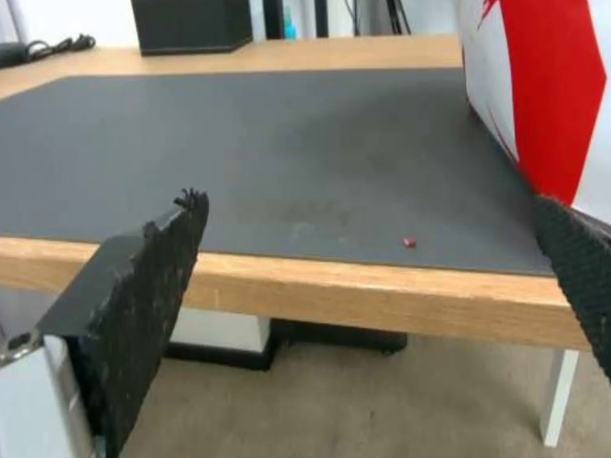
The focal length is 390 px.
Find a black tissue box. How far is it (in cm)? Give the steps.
Location: (187, 18)
Edges: (136, 25), (250, 14)
Span in the image = sqrt((250 - 136)^2 + (25 - 14)^2) = 115 px
Actual span ≈ 22.9 cm
Distance from the camera = focal length * actual span / span in the image = 390 * 22.9 / 115 = 77.7 cm
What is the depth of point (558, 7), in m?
0.204
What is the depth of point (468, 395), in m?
1.125
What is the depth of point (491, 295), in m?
0.227
